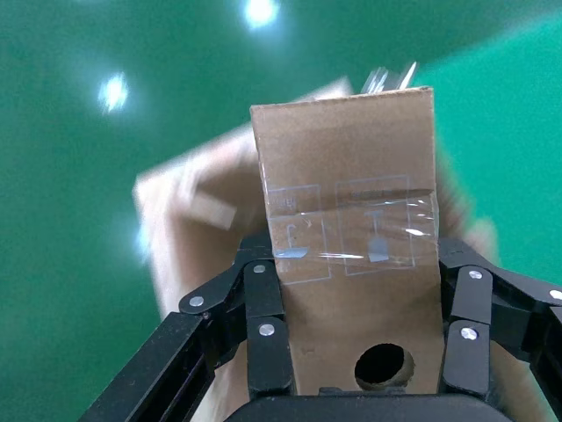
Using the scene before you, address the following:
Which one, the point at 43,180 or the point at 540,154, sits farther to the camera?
the point at 43,180

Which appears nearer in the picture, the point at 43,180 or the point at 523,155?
the point at 523,155

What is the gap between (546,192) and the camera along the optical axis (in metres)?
0.513

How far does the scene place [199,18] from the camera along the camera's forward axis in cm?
75.7

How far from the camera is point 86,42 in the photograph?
2.681 feet

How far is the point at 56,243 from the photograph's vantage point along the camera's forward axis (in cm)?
76.3

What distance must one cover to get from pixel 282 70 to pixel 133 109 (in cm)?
29.9

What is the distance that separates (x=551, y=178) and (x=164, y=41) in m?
0.721

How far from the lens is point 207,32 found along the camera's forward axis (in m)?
0.745

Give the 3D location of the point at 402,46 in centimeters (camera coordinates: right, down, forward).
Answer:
(20.8, -28.2, 63.8)

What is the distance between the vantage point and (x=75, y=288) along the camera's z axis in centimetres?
74.0

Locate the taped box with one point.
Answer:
(349, 212)

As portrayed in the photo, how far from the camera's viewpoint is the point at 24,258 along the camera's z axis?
786mm

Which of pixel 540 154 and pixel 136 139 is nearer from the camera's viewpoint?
pixel 540 154

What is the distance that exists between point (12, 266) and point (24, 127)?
0.282 metres

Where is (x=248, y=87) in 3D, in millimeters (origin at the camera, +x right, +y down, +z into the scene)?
(-58, -225, 706)

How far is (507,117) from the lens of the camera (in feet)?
1.768

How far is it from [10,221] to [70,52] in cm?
36.3
